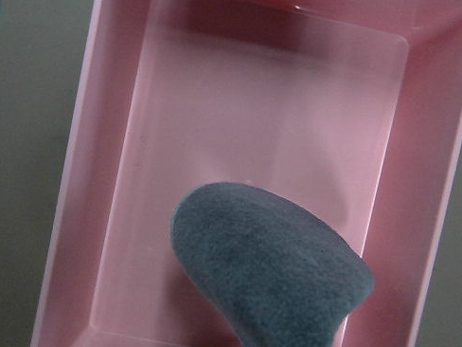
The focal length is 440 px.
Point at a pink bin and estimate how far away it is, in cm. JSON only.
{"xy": [307, 75], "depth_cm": 37.5}
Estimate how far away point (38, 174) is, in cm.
37.1
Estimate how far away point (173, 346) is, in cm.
37.0
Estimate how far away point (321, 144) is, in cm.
37.9
